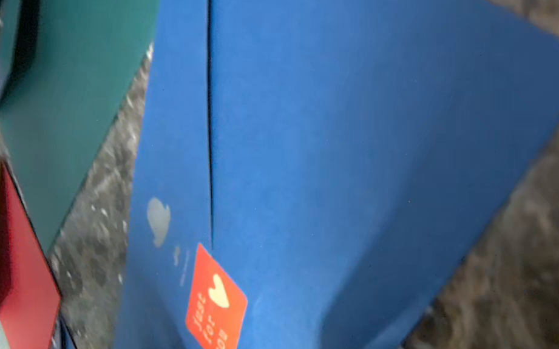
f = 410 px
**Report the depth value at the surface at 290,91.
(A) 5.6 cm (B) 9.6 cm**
B

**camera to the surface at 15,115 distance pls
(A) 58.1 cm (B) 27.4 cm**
B

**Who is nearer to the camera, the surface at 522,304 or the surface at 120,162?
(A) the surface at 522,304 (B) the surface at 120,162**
A

